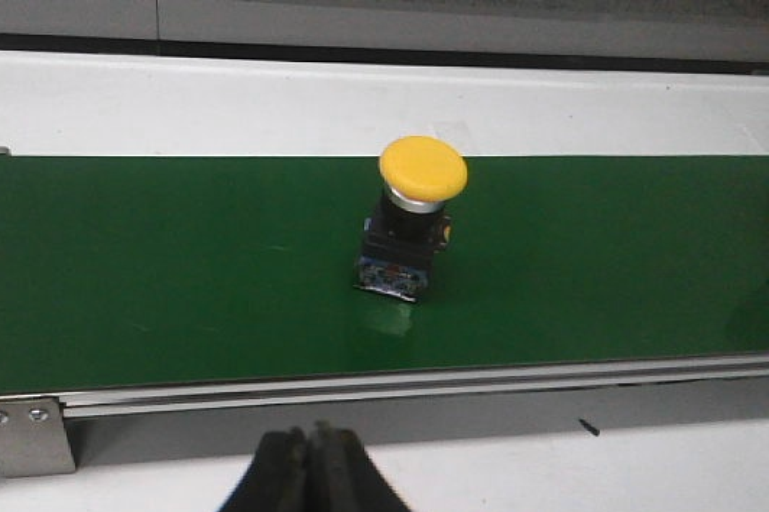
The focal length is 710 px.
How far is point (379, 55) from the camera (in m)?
0.602
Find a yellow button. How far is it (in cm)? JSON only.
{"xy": [419, 167], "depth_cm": 30.2}
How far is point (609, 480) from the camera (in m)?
0.384
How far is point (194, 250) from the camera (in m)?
0.357
